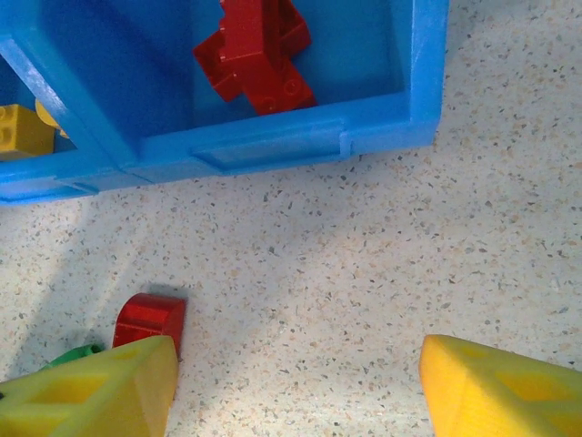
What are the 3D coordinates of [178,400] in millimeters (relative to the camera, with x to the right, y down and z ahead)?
(-68, 106, 211)

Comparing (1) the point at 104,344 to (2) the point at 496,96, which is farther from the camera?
(1) the point at 104,344

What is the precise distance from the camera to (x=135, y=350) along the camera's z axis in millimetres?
81

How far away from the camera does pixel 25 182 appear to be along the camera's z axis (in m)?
0.196

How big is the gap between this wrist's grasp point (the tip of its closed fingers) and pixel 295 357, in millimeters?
113

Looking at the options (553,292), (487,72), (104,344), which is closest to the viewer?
(553,292)

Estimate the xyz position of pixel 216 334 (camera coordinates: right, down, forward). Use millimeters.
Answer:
(-45, 67, 211)

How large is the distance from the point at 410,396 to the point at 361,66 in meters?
0.183

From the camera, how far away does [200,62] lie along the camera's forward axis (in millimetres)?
216

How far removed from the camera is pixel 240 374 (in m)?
0.204

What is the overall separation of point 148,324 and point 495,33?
25.3 centimetres

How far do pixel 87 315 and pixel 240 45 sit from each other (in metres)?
0.195

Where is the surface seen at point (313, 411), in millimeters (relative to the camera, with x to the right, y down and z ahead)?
(11, 103, 192)

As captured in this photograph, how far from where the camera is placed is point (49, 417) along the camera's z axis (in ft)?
0.188

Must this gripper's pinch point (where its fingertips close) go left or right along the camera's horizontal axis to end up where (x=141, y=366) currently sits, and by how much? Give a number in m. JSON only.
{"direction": "left", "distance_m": 0.033}

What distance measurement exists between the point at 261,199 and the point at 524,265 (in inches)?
5.70

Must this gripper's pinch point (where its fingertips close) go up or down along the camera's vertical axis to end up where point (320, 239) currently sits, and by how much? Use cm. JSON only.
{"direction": "up", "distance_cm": 2.5}

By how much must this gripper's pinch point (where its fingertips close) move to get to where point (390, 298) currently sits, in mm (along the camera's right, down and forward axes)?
(51, 6, 97)

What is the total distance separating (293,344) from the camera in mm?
199

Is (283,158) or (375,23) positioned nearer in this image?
(283,158)

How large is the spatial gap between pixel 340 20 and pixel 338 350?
19.3cm

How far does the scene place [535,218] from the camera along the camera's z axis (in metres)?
0.178

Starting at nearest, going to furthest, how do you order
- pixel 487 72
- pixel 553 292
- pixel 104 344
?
pixel 553 292
pixel 487 72
pixel 104 344

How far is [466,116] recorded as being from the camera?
19.4cm

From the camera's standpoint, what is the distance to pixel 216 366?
0.208 m

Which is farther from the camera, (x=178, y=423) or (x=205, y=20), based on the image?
(x=205, y=20)

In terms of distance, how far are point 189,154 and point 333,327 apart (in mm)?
118
